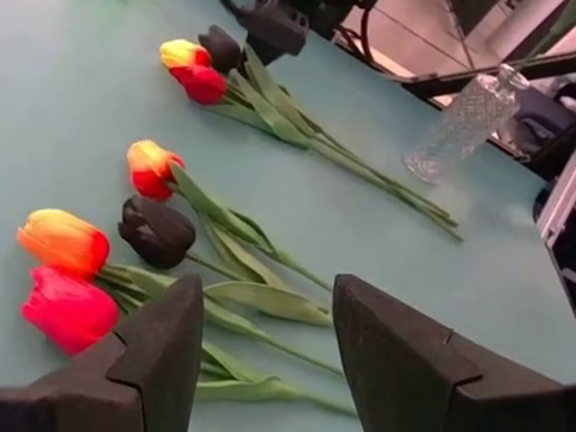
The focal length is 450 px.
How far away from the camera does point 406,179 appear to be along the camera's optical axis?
50.7 centimetres

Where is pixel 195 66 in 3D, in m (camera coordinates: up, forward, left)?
(0.129, 0.383, 0.080)

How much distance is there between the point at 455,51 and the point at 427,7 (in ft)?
2.994

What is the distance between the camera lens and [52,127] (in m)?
0.290

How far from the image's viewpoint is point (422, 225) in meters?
0.462

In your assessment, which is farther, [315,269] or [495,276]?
[495,276]

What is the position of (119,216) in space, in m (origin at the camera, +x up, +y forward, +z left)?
(0.000, 0.275, 0.106)

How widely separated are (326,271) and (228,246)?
88 millimetres

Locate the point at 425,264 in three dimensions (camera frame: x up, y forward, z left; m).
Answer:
(-0.044, 0.421, -0.121)

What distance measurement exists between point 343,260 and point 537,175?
16.34 inches

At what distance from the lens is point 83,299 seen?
0.200 m

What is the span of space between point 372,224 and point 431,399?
35.6cm

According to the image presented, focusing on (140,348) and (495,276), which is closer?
(140,348)

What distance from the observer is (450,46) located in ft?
14.381

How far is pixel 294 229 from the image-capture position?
0.358 metres

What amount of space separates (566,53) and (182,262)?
0.515m

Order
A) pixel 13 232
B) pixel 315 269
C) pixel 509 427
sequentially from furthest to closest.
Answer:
pixel 315 269 → pixel 13 232 → pixel 509 427

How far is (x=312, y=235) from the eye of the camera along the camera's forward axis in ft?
1.195

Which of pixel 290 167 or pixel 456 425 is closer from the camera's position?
pixel 456 425

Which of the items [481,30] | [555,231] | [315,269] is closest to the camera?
[315,269]

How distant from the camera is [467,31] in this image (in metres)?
4.755

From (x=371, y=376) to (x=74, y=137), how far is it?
278 mm

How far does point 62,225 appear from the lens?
213 millimetres
